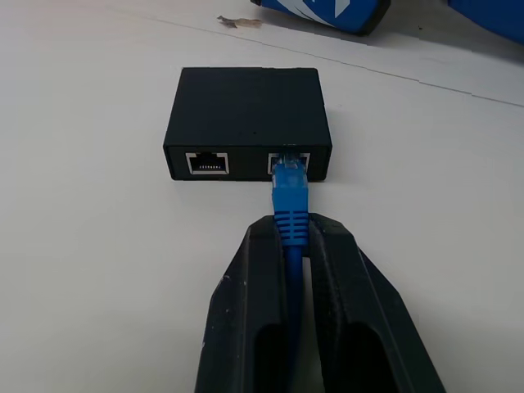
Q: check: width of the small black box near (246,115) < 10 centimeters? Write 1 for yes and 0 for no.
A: 1
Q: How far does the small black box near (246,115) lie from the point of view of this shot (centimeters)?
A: 11.1 centimeters
